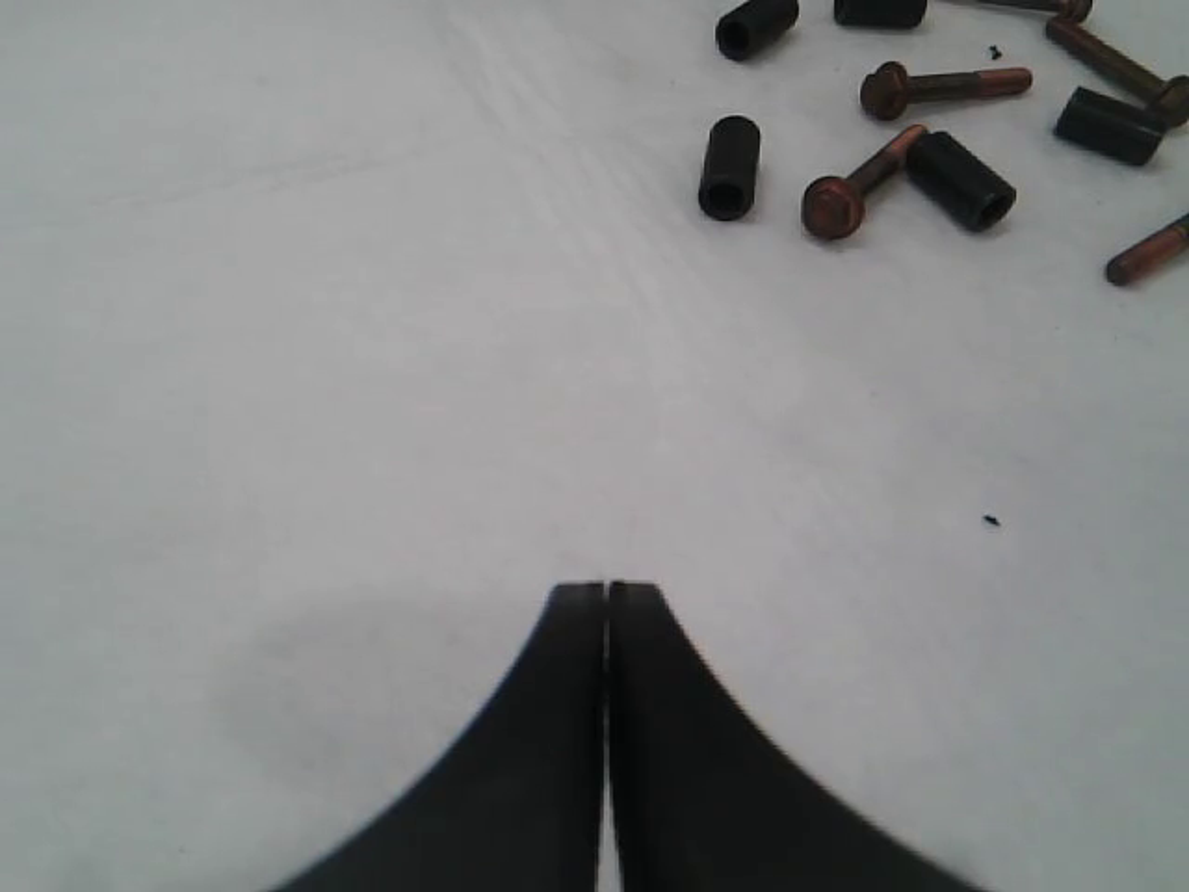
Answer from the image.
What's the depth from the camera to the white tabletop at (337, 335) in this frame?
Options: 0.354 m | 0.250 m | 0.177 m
0.250 m
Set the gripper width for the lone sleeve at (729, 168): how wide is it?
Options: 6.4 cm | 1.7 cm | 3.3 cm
1.7 cm
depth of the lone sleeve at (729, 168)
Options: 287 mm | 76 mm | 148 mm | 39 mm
287 mm
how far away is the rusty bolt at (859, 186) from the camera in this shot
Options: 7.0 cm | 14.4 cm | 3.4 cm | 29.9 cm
29.9 cm
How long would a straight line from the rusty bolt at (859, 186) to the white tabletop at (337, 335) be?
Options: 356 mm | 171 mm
171 mm
